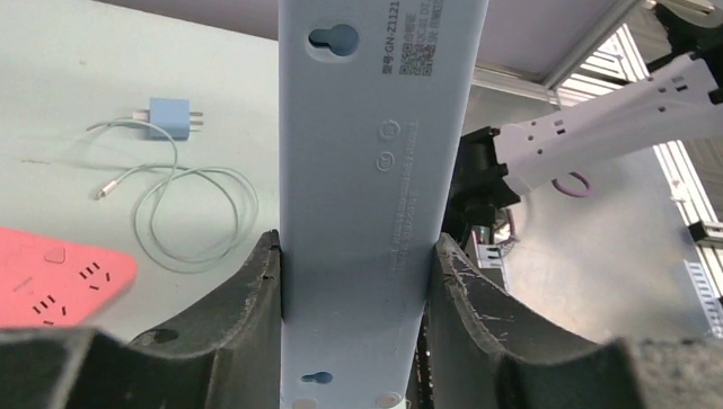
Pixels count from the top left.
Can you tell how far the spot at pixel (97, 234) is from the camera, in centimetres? 48.0 centimetres.
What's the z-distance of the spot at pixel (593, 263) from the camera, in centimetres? 67.9 centimetres.
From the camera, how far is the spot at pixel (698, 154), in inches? 91.9 inches.
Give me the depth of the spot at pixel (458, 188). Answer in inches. 19.9 inches.
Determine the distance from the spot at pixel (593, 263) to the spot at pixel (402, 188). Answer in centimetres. 65.3 centimetres.
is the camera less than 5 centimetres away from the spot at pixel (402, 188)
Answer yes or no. No.
